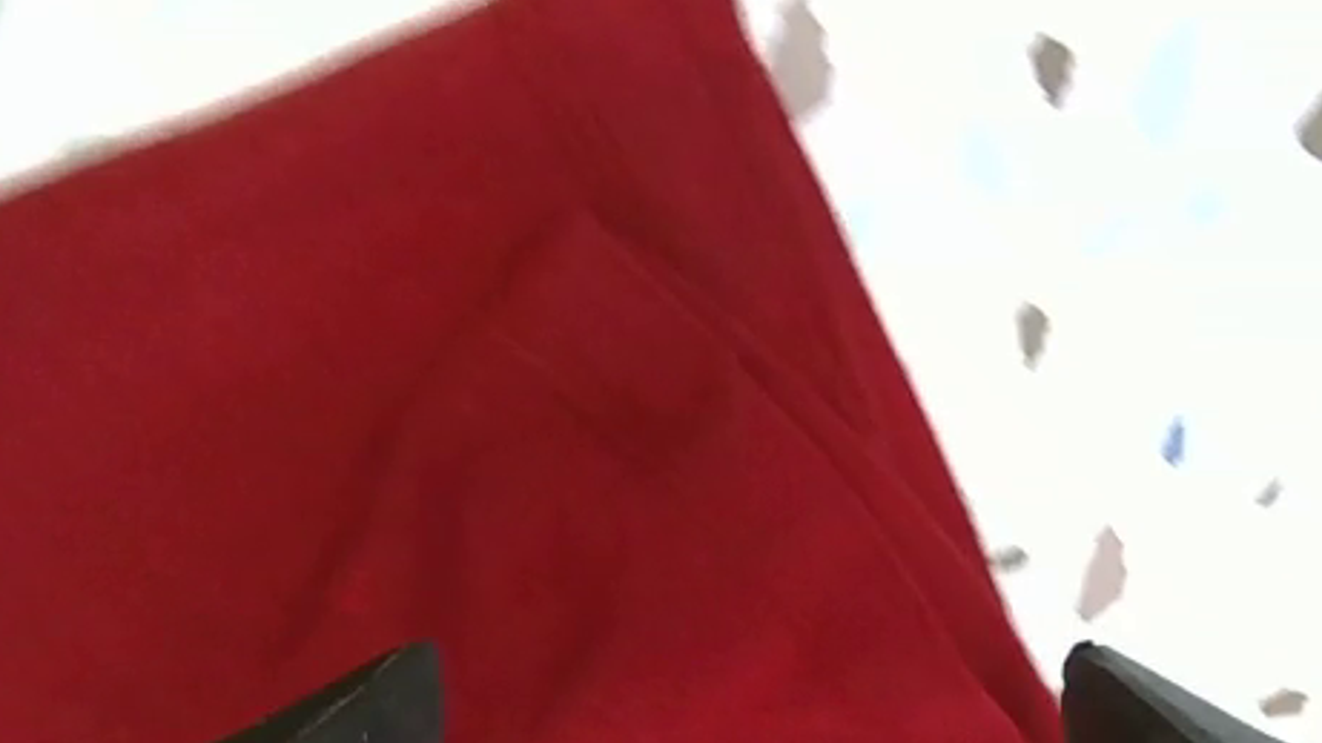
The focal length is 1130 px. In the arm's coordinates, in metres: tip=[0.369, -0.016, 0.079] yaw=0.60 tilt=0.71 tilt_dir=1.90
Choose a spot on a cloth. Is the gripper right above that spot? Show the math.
Cloth: pixel (471, 342)
Spot straight below the gripper: (677, 571)
Gap right in the picture ~ -0.034 m
Gap up in the picture ~ 0.042 m
Picture right, in the arm's axes = (cos(yaw), sin(yaw)) = (cos(0.60), sin(0.60)) = (0.825, 0.565)
Picture up, in the arm's axes = (-sin(yaw), cos(yaw)) = (-0.565, 0.825)
Move = gap right * picture right + gap up * picture up = -0.034 * (0.825, 0.565) + 0.042 * (-0.565, 0.825) = (-0.052, 0.015) m
Target = tip + move = (0.369, -0.016) + (-0.052, 0.015) = (0.317, -0.001) m
Distance to move = sqrt((-0.052)**2 + 0.015**2) = 0.054 m
Lined up (within 0.02 m)? 0.054 >= 0.02, so no
